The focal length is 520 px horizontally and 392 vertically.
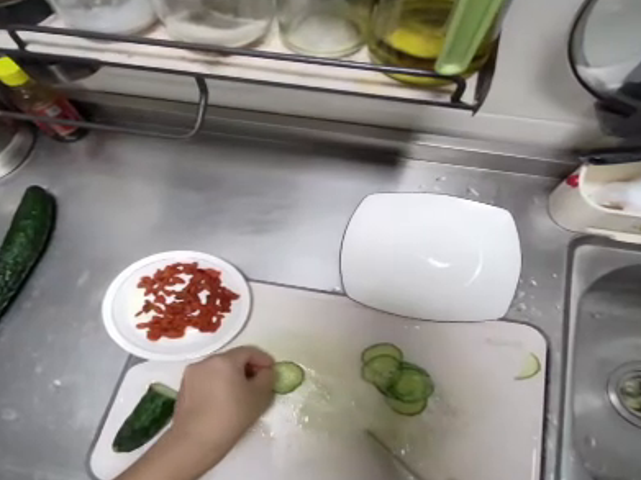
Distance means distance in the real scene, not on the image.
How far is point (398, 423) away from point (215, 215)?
13.35 inches

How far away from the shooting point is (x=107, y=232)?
601 millimetres

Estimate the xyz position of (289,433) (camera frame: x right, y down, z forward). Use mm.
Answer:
(-29, 237, 490)

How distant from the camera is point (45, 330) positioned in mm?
546

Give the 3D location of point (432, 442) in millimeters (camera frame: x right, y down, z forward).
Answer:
(101, 243, 490)

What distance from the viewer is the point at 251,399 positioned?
0.44 metres

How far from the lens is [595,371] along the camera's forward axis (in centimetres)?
72.2

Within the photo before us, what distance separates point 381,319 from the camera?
53.3 cm

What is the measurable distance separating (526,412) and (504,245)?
0.21 metres

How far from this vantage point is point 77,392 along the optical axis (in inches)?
20.26

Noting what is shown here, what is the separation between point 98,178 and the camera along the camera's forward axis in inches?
25.07

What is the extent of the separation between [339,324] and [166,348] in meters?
0.17

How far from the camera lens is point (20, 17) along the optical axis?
1.127 ft

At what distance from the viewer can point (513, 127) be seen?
0.55m

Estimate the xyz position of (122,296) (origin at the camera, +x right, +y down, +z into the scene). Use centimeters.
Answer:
(-20.3, 7.6, 52.6)
